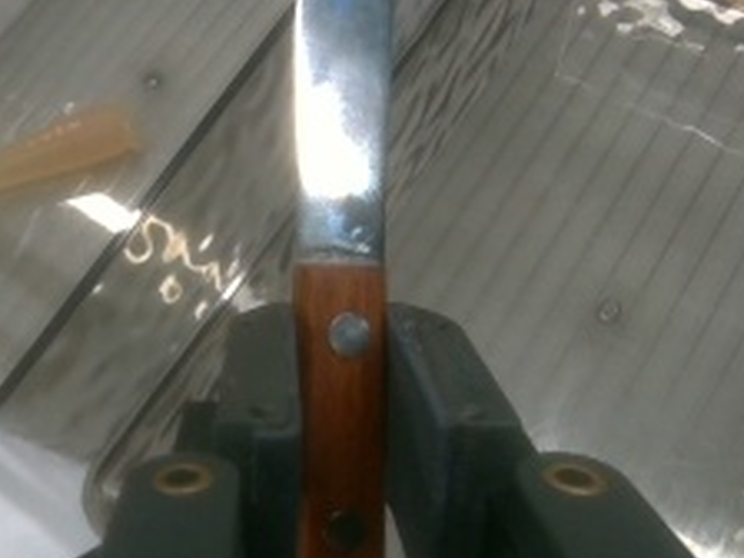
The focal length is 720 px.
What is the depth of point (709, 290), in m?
0.23
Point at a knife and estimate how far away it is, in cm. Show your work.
Pixel: (340, 197)
Edge pixels: (293, 311), (386, 313)
Apparent size = sqrt((386 - 293)^2 + (313 - 311)^2) = 93 px
Physical size: about 1.1 cm
Distance = focal length * physical size / apparent size = 720 * 1.1 / 93 = 8.5 cm
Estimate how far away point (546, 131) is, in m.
0.25
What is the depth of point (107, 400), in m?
0.21
